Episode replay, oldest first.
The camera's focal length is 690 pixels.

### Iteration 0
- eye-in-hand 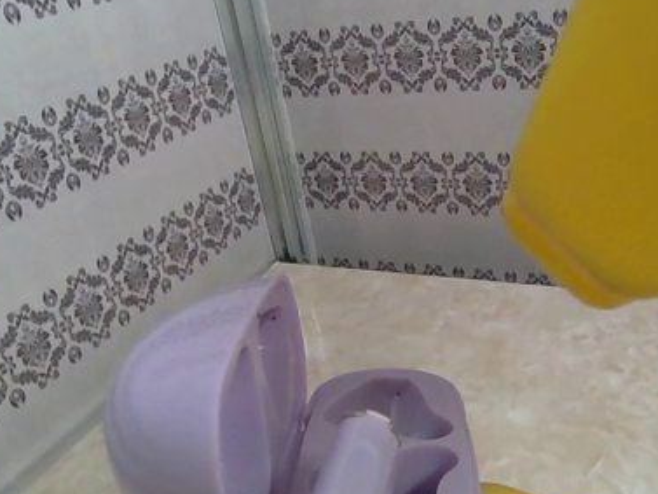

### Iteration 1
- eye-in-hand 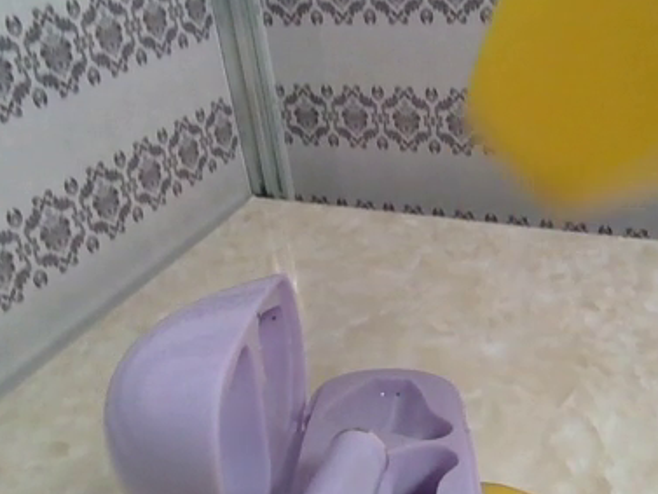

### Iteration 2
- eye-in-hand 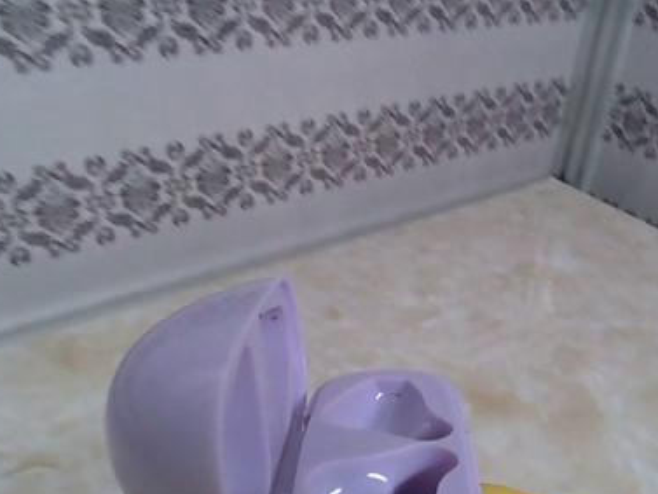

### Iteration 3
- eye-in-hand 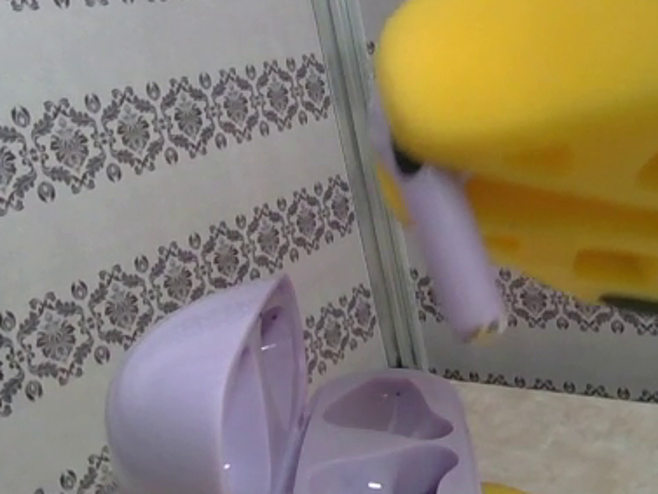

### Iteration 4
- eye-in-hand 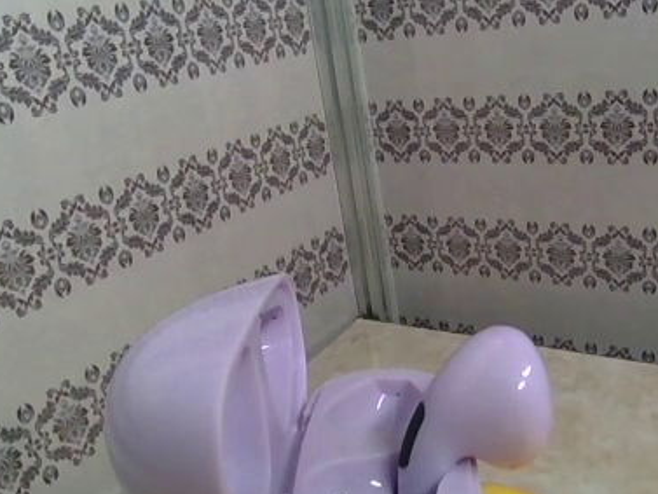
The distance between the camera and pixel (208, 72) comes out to 64 centimetres.
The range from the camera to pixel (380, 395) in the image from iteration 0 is 10 centimetres.
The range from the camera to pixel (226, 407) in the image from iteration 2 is 6 centimetres.
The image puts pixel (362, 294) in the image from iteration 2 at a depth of 55 centimetres.
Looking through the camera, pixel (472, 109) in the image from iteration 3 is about 6 centimetres away.
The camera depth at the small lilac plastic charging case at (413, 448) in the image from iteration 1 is 8 centimetres.
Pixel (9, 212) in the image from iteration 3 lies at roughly 50 centimetres from the camera.
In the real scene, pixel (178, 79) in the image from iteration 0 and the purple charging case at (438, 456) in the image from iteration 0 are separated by 65 centimetres, point to point.
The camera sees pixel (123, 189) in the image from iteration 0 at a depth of 63 centimetres.
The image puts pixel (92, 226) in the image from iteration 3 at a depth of 55 centimetres.
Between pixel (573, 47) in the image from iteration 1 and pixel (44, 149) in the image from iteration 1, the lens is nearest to pixel (573, 47) in the image from iteration 1.
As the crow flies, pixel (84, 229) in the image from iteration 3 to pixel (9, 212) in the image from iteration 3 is 6 centimetres.
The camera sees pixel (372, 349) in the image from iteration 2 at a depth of 49 centimetres.
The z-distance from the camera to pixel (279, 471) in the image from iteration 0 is 7 centimetres.
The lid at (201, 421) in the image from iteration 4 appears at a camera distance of 6 centimetres.
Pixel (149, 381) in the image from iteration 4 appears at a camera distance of 6 centimetres.
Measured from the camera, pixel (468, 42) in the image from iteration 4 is 68 centimetres away.
